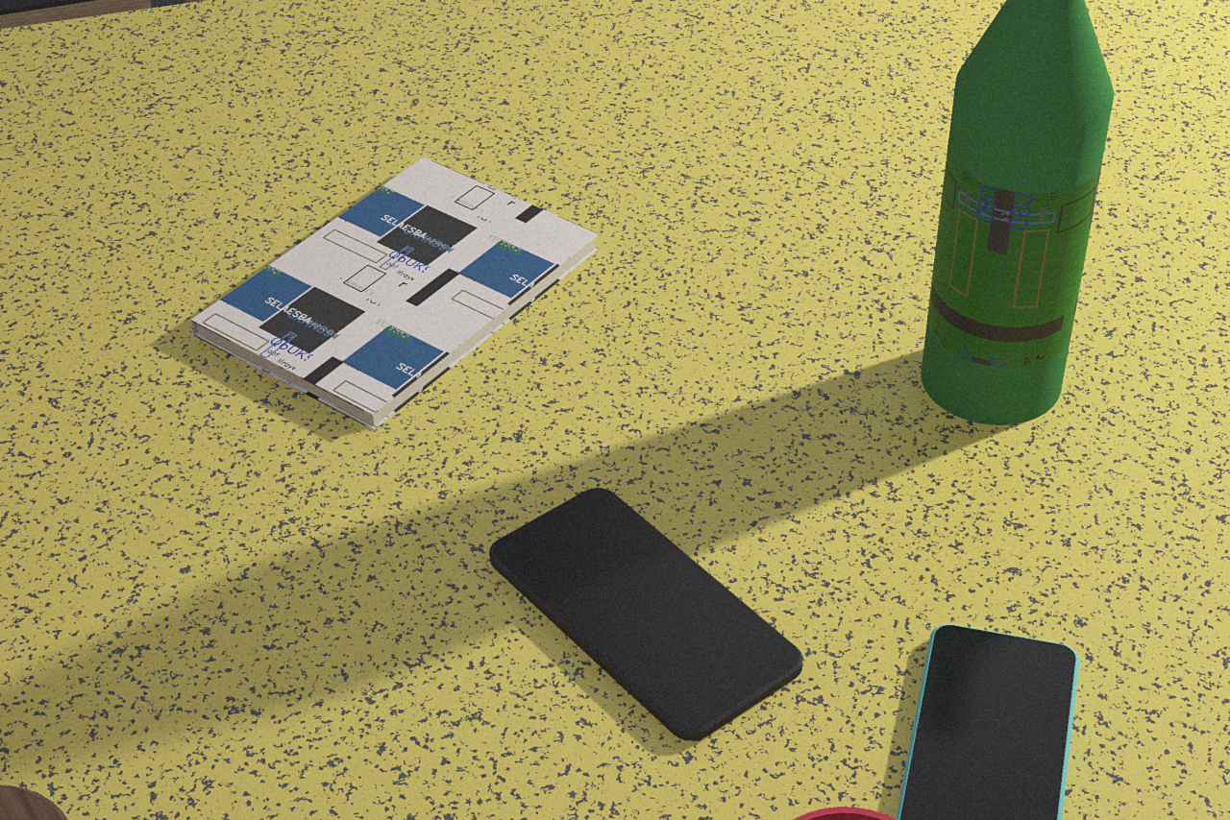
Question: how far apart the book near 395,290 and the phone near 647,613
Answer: Approximately 284 mm

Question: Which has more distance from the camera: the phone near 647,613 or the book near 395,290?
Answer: The book

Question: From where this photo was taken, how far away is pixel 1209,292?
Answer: Approximately 1176 mm

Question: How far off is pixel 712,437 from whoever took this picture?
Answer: Approximately 1086 mm

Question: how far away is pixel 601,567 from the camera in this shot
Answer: Approximately 1002 mm

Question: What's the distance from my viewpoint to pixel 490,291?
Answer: Approximately 1162 mm

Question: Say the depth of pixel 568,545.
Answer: Approximately 1014 mm

